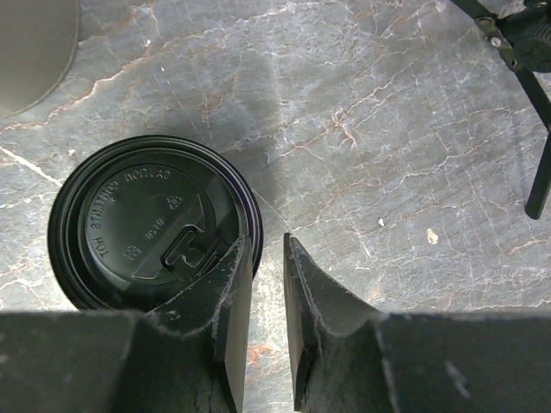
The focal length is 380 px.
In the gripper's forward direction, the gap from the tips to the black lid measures 23mm.
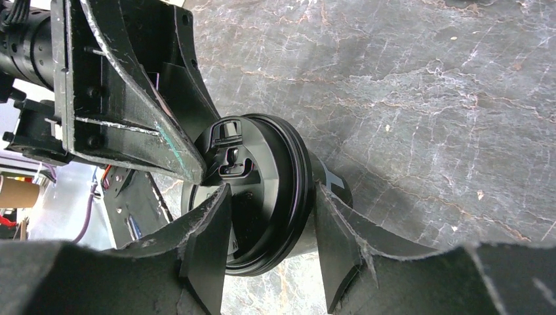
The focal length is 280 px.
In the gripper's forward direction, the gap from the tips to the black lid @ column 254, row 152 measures 8mm.
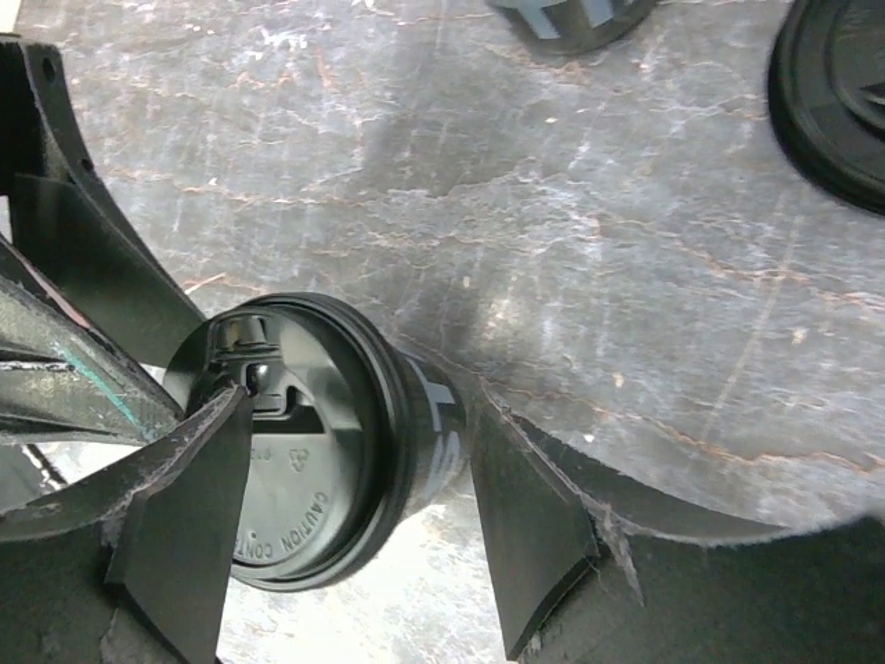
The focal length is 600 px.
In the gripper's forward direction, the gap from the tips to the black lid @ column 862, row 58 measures 90mm.
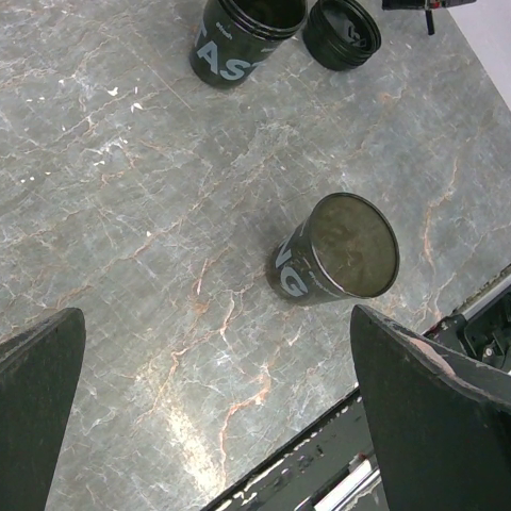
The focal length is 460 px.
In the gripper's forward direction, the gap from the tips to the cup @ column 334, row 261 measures 138mm.
